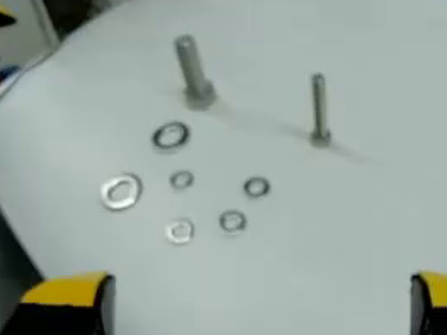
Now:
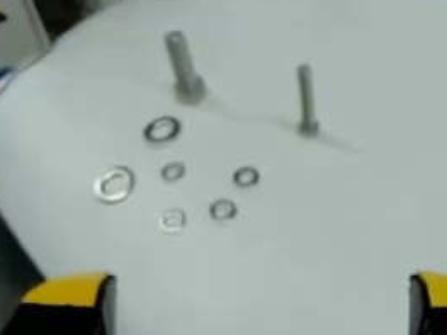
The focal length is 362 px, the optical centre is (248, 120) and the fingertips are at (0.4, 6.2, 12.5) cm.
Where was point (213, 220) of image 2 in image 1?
[222, 231]
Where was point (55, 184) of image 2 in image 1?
[60, 189]
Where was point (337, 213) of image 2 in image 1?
[347, 225]
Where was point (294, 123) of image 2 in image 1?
[307, 132]
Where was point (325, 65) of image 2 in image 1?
[337, 71]
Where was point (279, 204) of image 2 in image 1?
[288, 215]
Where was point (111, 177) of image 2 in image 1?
[118, 184]
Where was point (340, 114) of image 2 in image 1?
[353, 123]
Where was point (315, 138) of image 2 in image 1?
[327, 147]
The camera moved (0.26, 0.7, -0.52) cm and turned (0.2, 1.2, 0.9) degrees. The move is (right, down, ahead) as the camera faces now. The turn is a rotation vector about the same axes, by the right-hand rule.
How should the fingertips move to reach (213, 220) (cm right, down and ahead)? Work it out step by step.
In image 1: (222, 231)
Lens distortion: small
Corrected for the turn = (222, 231) rotated by (-0.2, -1.2, -0.9) degrees = (216, 233)
Shift in y = 233 - 220 = 13 px
Pixels from centre = 233 - 120 = 113 px
Depth = (focal length * move down - pixels from centre * move ahead) / shift = (362 * 0.7 - 113 * (-0.52)) / 13 = (253.4 - (-58.76)) / 13 = 312.16 / 13 = 24.0 cm
Right of the camera: about -2.4 cm
Down from the camera: about 6.8 cm
From the fingertips = (right, down, depth) - fingertips = (-2.4, 6.8, 24.0) - (0.4, 6.2, 12.5) = (-2.8, 0.6, 11.5) cm
Between the fingers? no
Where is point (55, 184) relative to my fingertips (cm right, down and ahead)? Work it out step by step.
In image 1: (60, 189)
Lens distortion: large, but it mostly cancels out here
Corrected for the turn = (60, 189) rotated by (-0.2, -1.2, -0.9) degrees = (51, 194)
Shift in y = 194 - 184 = 10 px
Pixels from centre = 194 - 120 = 74 px
Depth = (focal length * move down - pixels from centre * move ahead) / shift = (362 * 0.7 - 74 * (-0.52)) / 10 = (253.4 - (-38.48)) / 10 = 291.88 / 10 = 29.2 cm
Right of the camera: about -17.5 cm
Down from the camera: about 5.8 cm
From the fingertips = (right, down, depth) - fingertips = (-17.5, 5.8, 29.2) - (0.4, 6.2, 12.5) = (-17.9, -0.4, 16.7) cm
Between the fingers? no
